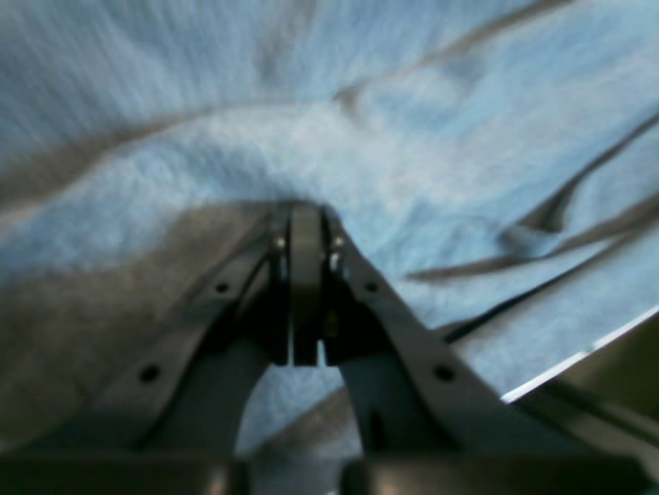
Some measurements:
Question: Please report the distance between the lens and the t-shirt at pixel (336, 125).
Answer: Approx. 14.5 cm

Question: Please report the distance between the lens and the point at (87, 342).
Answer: Approx. 11.9 cm

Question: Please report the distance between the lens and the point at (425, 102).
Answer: Approx. 15.9 cm

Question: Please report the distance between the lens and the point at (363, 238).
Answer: Approx. 15.2 cm

